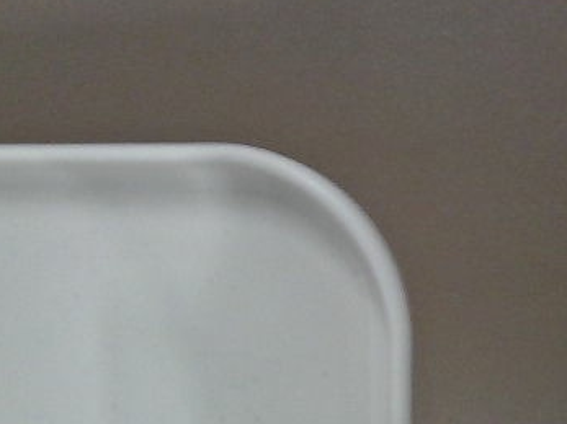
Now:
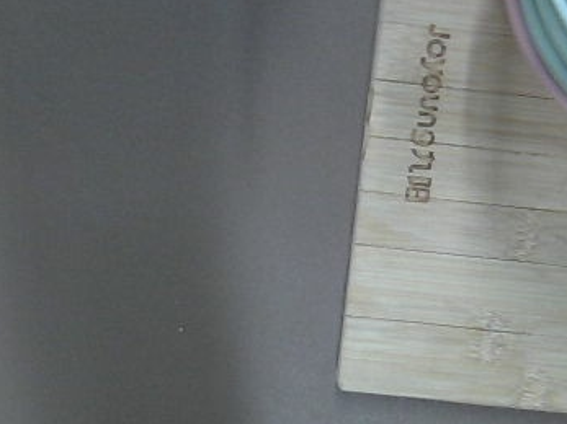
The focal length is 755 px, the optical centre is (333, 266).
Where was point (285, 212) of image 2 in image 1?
out of view
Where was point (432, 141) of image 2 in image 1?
out of view
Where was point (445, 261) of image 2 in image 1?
out of view
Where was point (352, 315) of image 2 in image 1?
out of view
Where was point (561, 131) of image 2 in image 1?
out of view
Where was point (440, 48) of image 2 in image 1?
out of view
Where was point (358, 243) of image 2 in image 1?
out of view
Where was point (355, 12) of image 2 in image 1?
out of view
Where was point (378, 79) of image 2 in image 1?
out of view
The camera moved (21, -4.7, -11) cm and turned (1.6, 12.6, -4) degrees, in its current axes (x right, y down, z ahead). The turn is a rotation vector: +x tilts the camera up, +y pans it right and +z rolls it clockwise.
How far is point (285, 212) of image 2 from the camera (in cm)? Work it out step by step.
Match in image 1: out of view, so can't triangulate
Depth by eye ≈ 32.3 cm
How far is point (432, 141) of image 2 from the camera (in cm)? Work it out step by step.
Match in image 1: out of view, so can't triangulate
Depth by eye ≈ 30.6 cm
